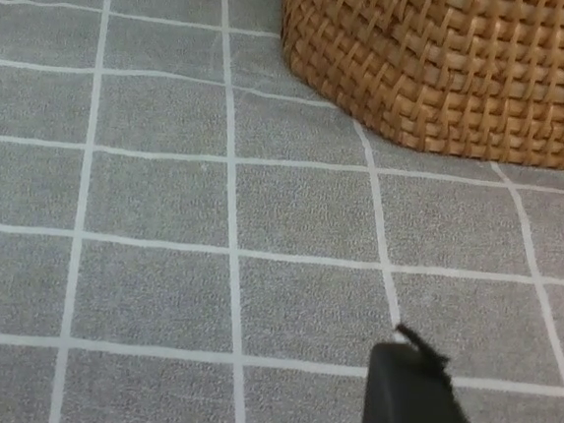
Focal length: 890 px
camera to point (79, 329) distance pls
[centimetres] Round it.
23 centimetres
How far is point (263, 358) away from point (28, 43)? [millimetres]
151 millimetres
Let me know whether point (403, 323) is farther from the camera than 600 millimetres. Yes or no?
no
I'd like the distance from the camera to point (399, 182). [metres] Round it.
0.31 metres
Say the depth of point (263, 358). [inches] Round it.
10 inches
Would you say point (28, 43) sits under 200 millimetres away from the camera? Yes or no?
no
